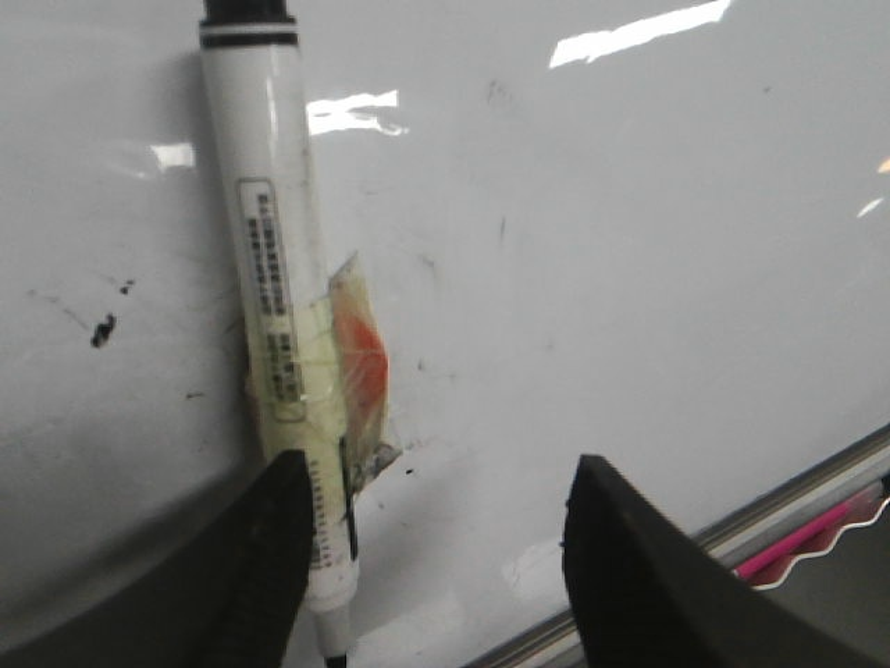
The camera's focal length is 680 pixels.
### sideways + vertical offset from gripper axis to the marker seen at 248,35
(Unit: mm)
You'd move 27 millimeters to the left and 73 millimeters up.

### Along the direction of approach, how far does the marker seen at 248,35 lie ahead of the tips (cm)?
0.6 centimeters forward.

